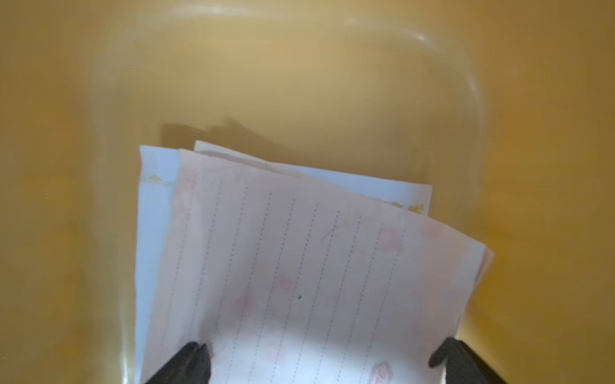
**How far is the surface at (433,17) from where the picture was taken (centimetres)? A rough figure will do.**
10 cm

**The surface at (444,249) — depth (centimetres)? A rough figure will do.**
10 cm

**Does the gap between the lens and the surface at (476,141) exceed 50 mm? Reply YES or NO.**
YES

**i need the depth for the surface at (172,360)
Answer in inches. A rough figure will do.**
3 in

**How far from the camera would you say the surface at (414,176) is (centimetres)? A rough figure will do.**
11 cm

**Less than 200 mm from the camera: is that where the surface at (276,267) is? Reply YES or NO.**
YES

